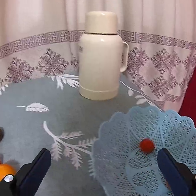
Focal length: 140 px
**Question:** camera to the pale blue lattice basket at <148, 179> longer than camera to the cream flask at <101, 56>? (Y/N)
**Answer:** N

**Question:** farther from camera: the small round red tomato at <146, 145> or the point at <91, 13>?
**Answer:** point at <91, 13>

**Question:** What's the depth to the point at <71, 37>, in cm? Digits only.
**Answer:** 51.5

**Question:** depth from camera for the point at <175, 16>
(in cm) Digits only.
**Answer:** 56.7

